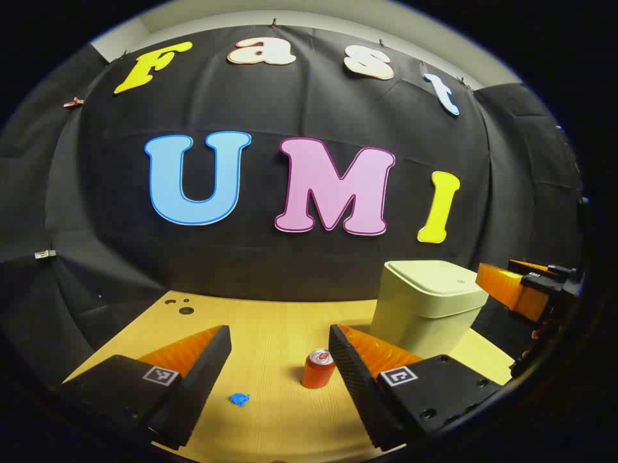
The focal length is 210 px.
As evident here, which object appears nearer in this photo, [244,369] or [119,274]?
[244,369]

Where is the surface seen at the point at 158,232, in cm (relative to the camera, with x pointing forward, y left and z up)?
(52.6, 47.1, -0.1)

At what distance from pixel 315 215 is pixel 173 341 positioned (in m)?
0.575

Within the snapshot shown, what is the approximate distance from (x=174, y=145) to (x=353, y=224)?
0.619 meters

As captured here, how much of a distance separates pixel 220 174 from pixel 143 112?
0.447 metres

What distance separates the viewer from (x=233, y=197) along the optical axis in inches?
21.70

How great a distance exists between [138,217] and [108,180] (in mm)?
222

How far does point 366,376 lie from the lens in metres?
0.076

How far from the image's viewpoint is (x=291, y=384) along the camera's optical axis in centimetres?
32.7

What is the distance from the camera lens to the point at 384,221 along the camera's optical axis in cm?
60.6

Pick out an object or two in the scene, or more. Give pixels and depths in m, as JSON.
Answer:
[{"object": "wooden desktop", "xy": [277, 321], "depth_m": 0.571}, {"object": "pop can", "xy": [318, 369], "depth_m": 0.296}, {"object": "pale garbage bin", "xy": [425, 305], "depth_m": 0.256}]

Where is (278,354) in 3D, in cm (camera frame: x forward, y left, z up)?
(42.7, 6.4, -34.8)

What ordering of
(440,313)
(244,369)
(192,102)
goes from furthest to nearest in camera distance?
(192,102)
(244,369)
(440,313)

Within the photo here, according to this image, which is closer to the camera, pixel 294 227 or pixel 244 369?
pixel 244 369

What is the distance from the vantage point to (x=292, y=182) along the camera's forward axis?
572mm

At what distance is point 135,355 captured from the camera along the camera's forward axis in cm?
27.2

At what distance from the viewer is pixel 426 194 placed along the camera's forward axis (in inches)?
24.03

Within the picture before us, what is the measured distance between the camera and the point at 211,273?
0.610 m
